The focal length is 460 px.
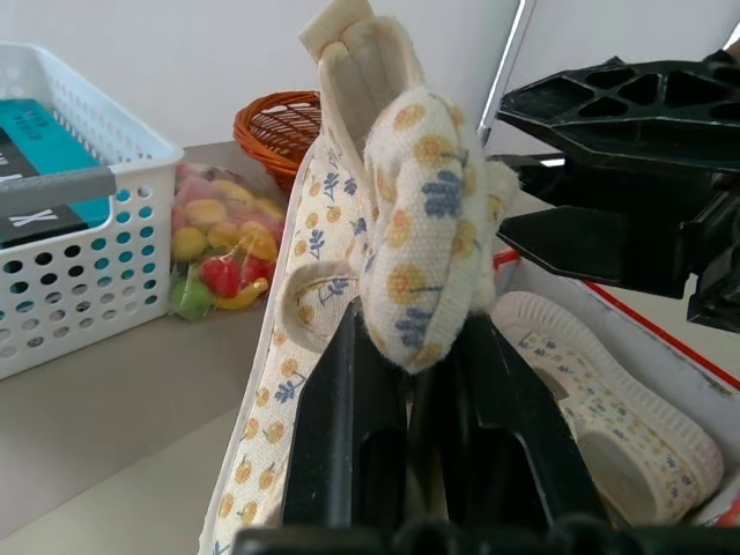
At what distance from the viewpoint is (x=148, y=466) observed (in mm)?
254

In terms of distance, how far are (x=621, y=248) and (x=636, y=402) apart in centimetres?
16.5

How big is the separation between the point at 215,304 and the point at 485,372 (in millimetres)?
318

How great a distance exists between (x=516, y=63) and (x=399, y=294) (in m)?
1.158

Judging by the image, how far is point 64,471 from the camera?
24.4 cm

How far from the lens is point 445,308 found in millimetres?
61

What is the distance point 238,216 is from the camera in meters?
0.387

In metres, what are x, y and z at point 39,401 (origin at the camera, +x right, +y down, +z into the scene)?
(-0.200, 0.076, 0.272)

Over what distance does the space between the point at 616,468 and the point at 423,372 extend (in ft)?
0.783

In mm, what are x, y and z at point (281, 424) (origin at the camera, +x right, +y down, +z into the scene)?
(-22, 36, 111)

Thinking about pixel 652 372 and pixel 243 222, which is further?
pixel 243 222

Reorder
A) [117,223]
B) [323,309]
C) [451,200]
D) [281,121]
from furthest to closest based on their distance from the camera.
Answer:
[281,121]
[117,223]
[323,309]
[451,200]

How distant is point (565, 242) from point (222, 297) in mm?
262

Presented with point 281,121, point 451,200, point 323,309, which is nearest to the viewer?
point 451,200

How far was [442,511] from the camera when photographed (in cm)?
6.9

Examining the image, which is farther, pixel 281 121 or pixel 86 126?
pixel 281 121

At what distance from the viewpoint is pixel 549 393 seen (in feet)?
0.210

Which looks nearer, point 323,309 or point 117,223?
point 323,309

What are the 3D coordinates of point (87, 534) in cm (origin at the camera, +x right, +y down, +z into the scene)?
(-14.0, 12.8, 22.2)

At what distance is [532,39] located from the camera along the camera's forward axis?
99.9 cm

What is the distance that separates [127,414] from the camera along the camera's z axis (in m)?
0.276

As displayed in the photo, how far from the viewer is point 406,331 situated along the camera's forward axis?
61 mm

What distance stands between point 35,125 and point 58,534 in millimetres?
309
